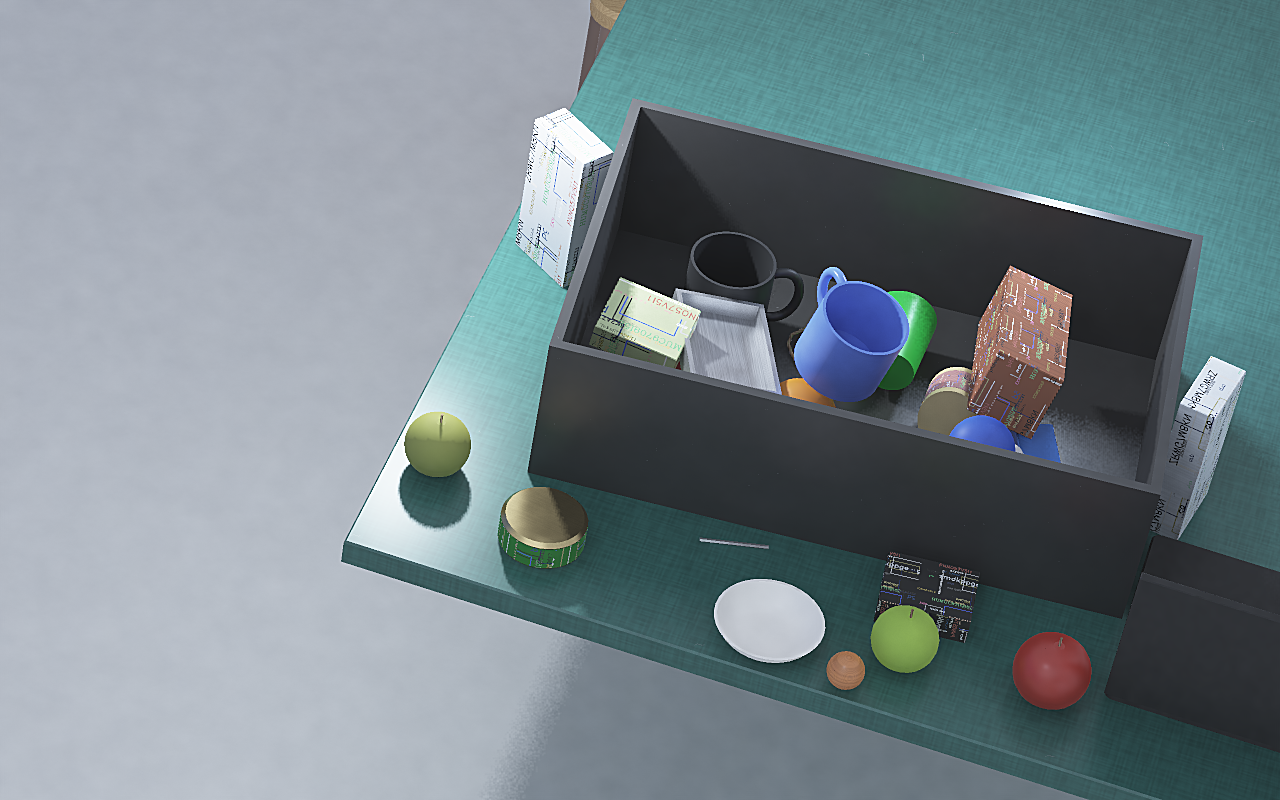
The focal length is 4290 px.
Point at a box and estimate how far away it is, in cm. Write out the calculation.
Location: (644, 325)
Edges: (603, 310), (684, 344)
Size in the image = √((684 - 603)² + (344 - 310)²) = 88 px
Actual size ≈ 8.7 cm
Distance = focal length · actual size / size in the image = 4290 · 8.7 / 88 = 424.1 cm
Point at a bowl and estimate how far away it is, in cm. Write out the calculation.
Location: (769, 620)
Edges: (715, 621), (824, 621)
Size in the image = 824 - 715 = 109 px
Actual size ≈ 10.5 cm
Distance = focal length · actual size / size in the image = 4290 · 10.5 / 109 = 413.3 cm
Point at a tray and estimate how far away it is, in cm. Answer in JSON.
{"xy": [729, 342], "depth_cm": 428.2}
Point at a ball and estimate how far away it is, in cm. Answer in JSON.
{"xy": [845, 670], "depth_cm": 404.2}
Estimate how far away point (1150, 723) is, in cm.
409.1
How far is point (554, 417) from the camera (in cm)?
416.8
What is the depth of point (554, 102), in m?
5.78
